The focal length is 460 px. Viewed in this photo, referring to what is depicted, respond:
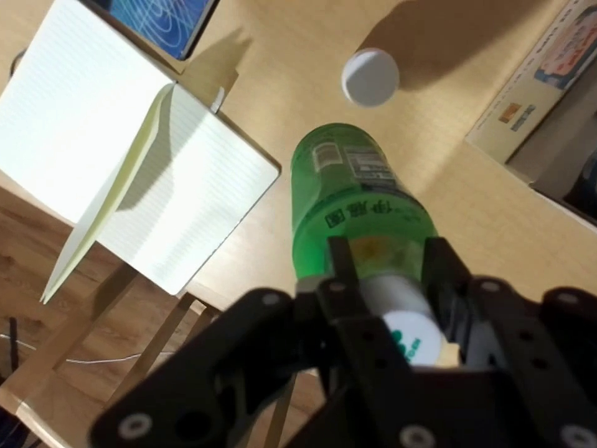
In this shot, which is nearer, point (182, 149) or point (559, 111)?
point (559, 111)

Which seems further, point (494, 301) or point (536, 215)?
point (536, 215)

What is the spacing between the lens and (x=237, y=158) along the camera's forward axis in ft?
1.621

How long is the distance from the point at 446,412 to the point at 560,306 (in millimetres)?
54

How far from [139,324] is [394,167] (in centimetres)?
135.2

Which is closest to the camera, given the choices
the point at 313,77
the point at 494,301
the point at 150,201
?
the point at 494,301

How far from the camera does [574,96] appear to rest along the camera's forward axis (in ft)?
0.941

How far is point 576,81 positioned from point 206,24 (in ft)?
1.106

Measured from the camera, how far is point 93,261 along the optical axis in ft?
4.914

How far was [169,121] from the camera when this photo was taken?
1.591 feet

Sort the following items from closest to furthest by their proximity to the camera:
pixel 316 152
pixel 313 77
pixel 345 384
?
pixel 345 384 → pixel 316 152 → pixel 313 77

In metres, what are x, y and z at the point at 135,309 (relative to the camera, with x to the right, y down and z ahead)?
(-0.560, 0.295, 1.580)

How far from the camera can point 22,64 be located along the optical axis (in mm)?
484

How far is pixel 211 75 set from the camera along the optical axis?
1.562 ft

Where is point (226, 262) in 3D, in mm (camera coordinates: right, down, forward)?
(-86, 46, 551)

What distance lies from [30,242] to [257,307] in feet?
5.304

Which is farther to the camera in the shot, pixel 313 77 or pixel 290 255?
pixel 290 255

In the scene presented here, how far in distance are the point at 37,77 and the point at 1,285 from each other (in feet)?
4.415

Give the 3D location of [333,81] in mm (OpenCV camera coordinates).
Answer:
(36, -145, 465)

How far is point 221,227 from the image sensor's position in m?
0.523

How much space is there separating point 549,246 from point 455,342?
42.7 centimetres

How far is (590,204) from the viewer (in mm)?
444

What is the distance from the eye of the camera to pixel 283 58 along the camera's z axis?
0.463 meters
